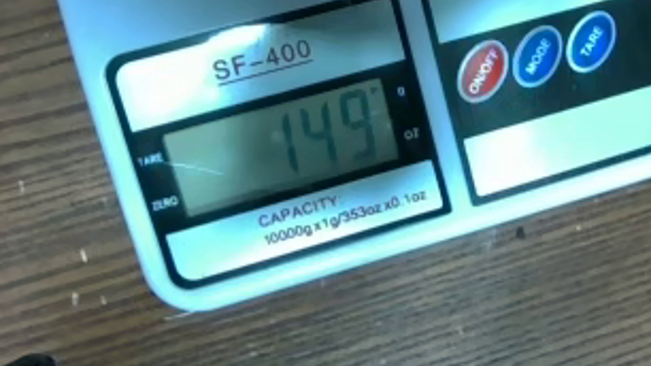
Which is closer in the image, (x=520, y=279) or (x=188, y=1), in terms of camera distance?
(x=188, y=1)

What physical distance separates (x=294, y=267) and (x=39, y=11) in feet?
0.29

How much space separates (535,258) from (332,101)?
71mm

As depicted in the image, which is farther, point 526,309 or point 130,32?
point 526,309

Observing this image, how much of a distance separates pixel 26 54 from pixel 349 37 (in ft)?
0.27

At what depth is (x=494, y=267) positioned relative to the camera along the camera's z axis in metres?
0.18

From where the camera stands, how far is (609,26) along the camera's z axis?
0.532 ft

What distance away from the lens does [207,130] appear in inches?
6.41

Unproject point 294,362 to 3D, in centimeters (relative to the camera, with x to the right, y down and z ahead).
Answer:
(-0.7, 4.6, 18.3)

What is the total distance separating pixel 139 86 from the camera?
0.16 m

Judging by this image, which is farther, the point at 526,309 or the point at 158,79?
the point at 526,309

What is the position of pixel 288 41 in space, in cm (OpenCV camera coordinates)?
(-0.8, -3.3, 16.0)

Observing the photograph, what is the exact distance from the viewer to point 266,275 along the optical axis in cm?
16.8

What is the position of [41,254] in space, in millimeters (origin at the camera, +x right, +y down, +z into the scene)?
(-69, 17, 181)

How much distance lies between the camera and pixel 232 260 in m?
0.17

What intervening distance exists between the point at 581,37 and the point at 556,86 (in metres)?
0.01

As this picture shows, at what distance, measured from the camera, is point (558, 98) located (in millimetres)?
165

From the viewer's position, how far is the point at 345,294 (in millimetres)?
183

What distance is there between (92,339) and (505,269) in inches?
4.22

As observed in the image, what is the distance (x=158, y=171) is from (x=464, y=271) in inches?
3.22

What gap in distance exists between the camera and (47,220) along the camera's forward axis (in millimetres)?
181
